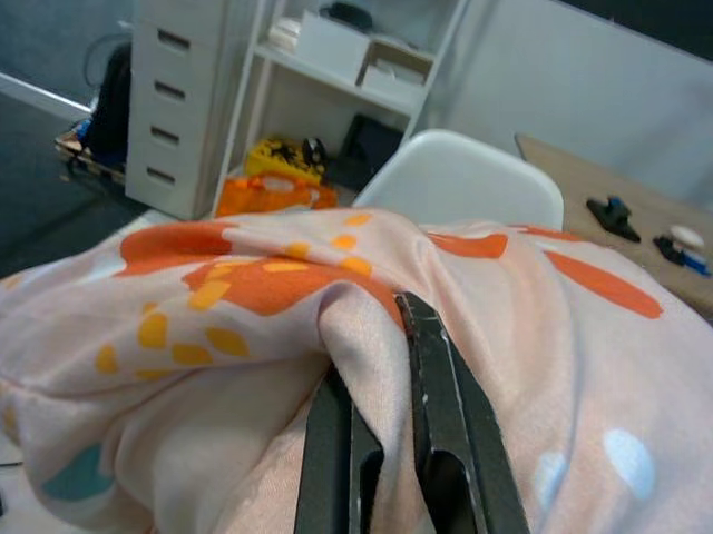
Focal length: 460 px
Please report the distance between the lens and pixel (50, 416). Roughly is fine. Its depth is about 0.12 m.
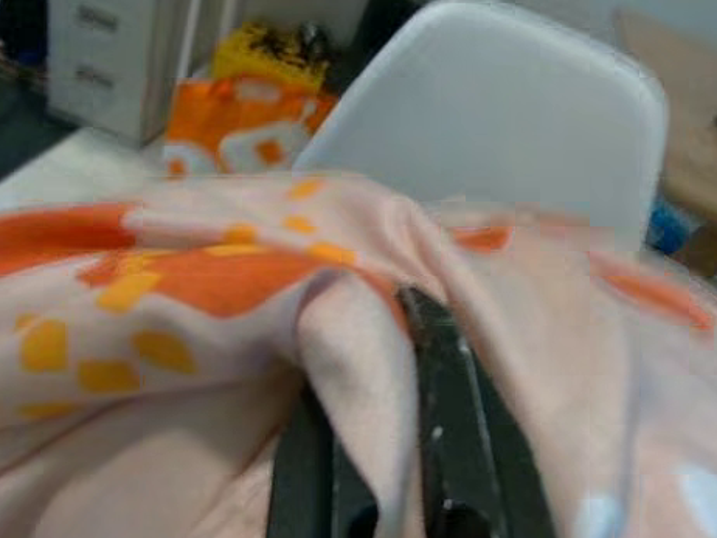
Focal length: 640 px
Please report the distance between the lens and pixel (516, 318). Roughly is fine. Its depth is about 0.12 m.
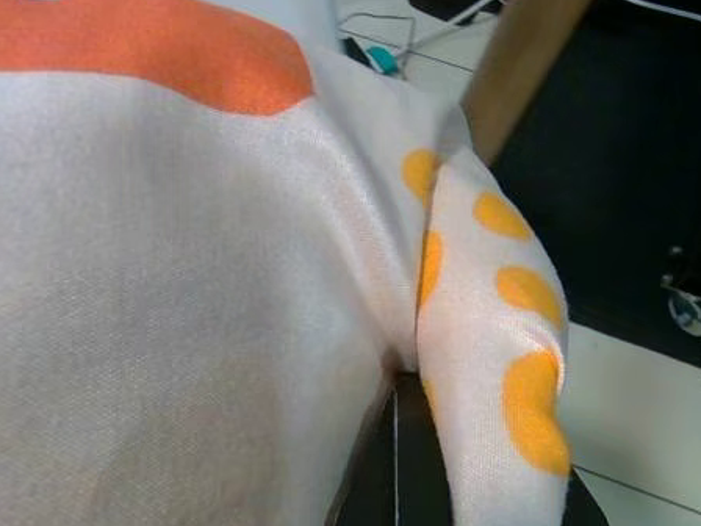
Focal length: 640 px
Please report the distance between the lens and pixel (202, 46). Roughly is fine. Its depth is about 0.10 m.
